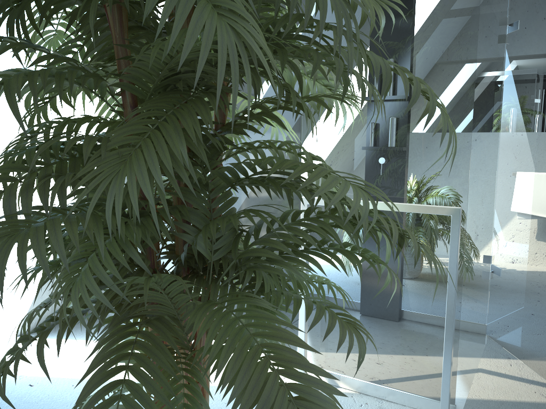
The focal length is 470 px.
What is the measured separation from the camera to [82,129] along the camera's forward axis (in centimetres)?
217

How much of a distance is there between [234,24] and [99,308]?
606 mm

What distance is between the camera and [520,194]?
94.9 inches

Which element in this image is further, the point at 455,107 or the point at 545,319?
the point at 545,319

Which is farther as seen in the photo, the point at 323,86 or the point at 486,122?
the point at 486,122

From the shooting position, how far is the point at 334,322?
767mm

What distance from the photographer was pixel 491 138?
2.62 meters

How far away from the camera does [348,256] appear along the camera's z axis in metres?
0.88

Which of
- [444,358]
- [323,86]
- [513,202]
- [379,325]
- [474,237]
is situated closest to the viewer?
[323,86]

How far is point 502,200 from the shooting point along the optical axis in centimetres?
257

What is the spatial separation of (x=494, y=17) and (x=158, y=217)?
97.0 inches

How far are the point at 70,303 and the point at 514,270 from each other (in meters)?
2.17

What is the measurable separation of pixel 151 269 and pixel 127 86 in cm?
33

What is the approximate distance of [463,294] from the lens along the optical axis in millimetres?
2780

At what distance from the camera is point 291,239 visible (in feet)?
2.69

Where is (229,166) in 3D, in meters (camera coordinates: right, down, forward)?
(-0.08, -0.07, 0.83)

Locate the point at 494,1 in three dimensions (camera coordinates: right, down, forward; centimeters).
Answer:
(119, -109, 255)

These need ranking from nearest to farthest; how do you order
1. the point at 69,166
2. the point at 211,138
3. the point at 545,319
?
the point at 69,166
the point at 211,138
the point at 545,319

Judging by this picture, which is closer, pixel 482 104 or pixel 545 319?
pixel 545 319

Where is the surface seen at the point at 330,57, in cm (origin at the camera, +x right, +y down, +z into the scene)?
(10, -25, 80)

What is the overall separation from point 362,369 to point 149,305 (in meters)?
1.47

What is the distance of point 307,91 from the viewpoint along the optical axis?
1.27 m

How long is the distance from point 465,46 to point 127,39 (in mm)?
1388
